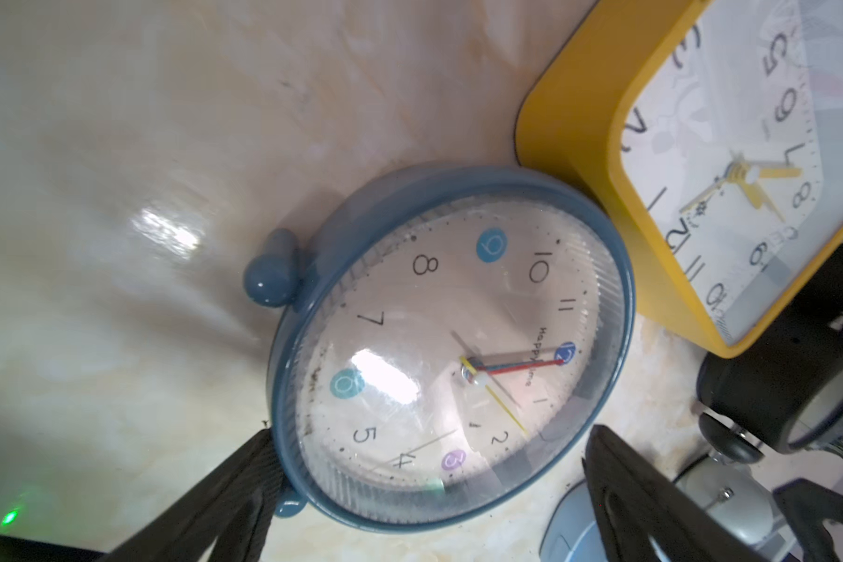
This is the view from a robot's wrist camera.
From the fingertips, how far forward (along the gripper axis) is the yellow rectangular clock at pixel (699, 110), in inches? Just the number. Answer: 1.7
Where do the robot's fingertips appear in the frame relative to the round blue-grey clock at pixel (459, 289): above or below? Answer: Below.
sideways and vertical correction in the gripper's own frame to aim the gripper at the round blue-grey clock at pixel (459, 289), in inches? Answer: right: 0.3 / up: 1.6
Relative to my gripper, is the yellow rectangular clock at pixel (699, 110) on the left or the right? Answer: right
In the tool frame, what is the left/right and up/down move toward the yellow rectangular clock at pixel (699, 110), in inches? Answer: right: 3.3 / up: 3.4
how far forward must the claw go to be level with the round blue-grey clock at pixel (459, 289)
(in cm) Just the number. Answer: 1.9
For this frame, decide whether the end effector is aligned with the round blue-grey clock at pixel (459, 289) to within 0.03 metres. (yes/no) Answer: No.
